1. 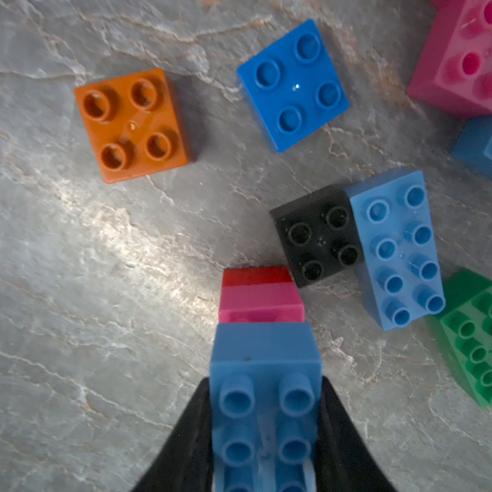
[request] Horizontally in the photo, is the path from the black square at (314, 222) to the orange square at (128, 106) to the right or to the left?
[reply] Left.
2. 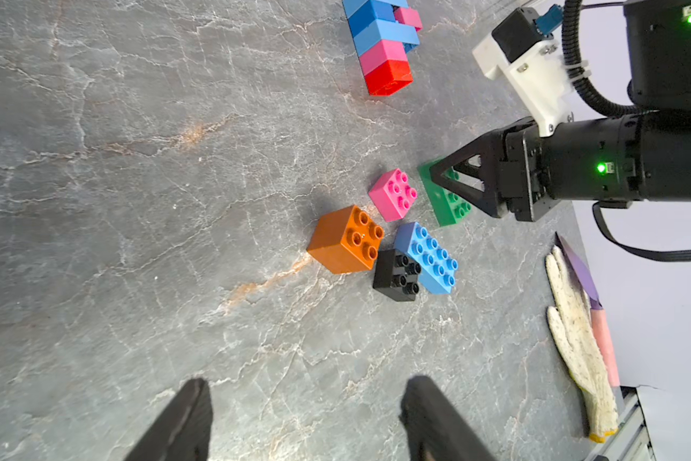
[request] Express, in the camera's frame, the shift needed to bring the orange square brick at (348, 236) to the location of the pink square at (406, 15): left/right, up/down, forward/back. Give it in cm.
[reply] 7.5 cm to the right; 19.9 cm up; 12.4 cm forward.
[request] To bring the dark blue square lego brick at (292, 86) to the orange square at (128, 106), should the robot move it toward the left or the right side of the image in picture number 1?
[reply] Left.
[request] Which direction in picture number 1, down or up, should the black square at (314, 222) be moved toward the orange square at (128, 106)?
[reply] Up.
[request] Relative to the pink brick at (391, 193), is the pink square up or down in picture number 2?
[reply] Up.
